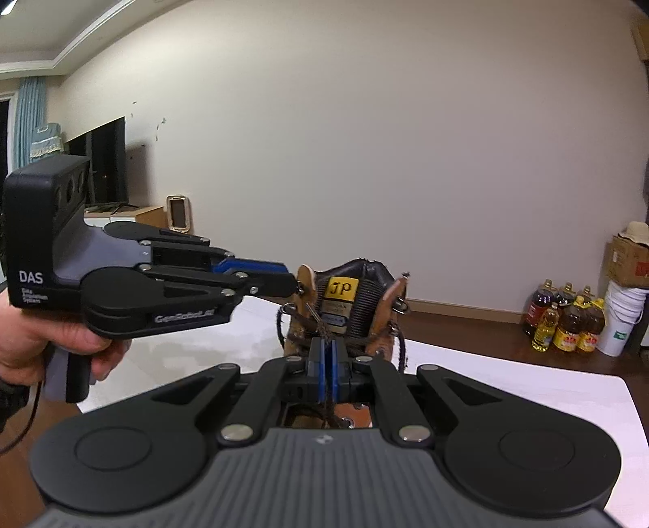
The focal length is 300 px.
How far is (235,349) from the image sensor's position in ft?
1.444

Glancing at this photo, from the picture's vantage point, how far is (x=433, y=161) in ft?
5.329

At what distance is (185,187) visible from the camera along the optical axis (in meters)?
2.237

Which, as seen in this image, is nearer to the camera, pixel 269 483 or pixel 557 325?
pixel 269 483

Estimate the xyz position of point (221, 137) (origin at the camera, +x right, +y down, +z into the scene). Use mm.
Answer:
(-767, -996, 1981)

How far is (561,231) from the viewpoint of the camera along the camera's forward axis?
4.852 feet

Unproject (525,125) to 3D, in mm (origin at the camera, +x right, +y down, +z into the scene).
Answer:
(1187, -875, 1346)

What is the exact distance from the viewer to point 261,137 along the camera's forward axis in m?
1.896

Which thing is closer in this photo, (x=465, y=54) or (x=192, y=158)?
(x=465, y=54)

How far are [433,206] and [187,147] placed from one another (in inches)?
74.62

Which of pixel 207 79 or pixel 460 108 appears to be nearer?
pixel 460 108

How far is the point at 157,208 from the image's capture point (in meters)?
2.332

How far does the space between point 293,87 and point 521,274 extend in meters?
1.913

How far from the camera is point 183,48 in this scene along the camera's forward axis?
1.778 meters

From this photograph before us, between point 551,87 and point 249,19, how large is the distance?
207.8cm

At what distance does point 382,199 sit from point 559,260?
4.135 ft

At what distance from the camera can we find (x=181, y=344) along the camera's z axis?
1.433 ft
